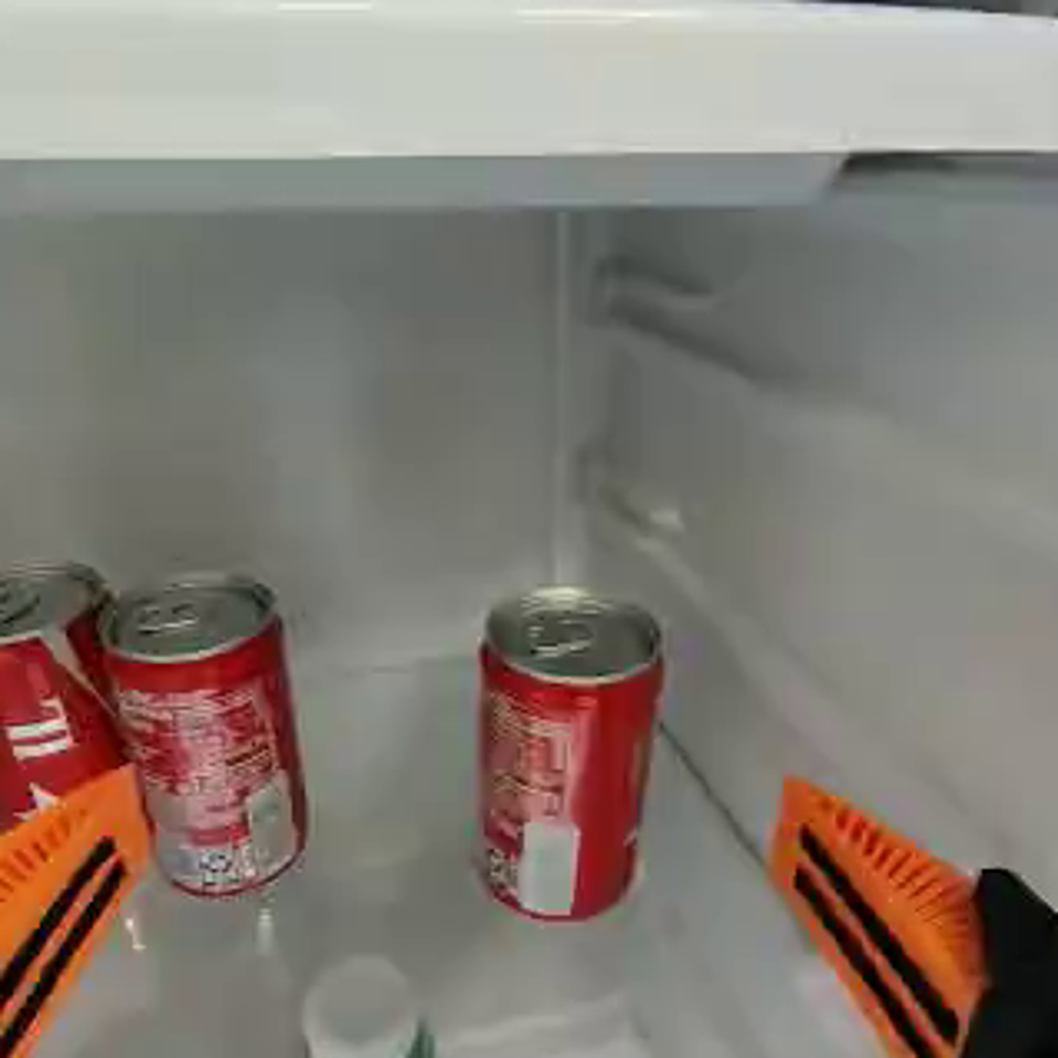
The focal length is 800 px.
Trimming a strip off just one side edge, which side, left or right, would you crop to cut out the upright red can located at x=575, y=757 but keep the slightly tilted can located at x=28, y=698?
Answer:
right
If a scanner moves across this frame left to right, which of the slightly tilted can located at x=28, y=698 or the upright red can located at x=575, y=757 gets scanned earlier?
Answer:
the slightly tilted can
